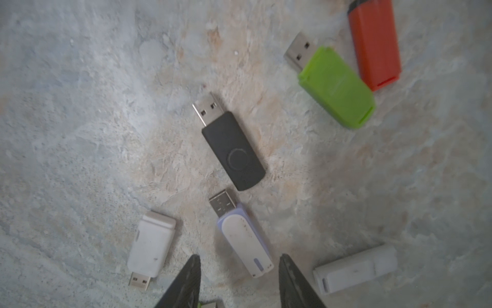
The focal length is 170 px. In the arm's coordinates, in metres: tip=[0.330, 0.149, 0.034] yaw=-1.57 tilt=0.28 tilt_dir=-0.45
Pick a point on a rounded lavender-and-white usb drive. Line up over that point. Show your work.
Rounded lavender-and-white usb drive: at (245, 237)
Where the gripper would land: (236, 242)
Offset right in the picture ≈ 0.005 m
Offset up in the picture ≈ 0.003 m
Picture right, in the arm's axes = (cos(yaw), sin(yaw)) = (cos(-1.57), sin(-1.57)) = (0.001, -1.000)
Picture up, in the arm's axes = (-sin(yaw), cos(yaw)) = (1.000, 0.001)
Move = offset right · picture right + offset up · picture up = 0.005 · (0.001, -1.000) + 0.003 · (1.000, 0.001) = (0.003, -0.005) m
New position = tip + move = (0.330, 0.149) + (0.003, -0.005) = (0.333, 0.144) m
Distance to move = √(0.003² + (-0.005)²) = 0.006 m
Lined up already (within 0.02 m)? 0.006 < 0.02, so yes
